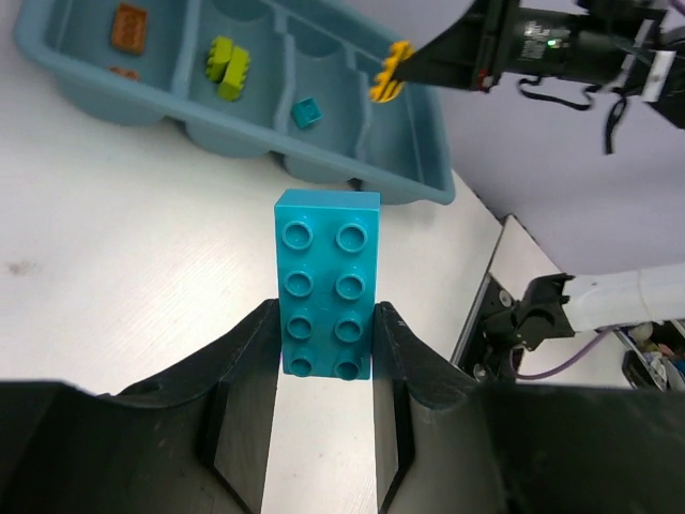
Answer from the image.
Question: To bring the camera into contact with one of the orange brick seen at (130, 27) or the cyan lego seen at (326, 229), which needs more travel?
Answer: The orange brick.

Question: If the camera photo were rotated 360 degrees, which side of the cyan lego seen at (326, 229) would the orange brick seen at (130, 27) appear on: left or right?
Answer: Left.

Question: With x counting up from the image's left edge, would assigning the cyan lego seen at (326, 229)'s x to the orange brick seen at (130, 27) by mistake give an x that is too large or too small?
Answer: Too large.

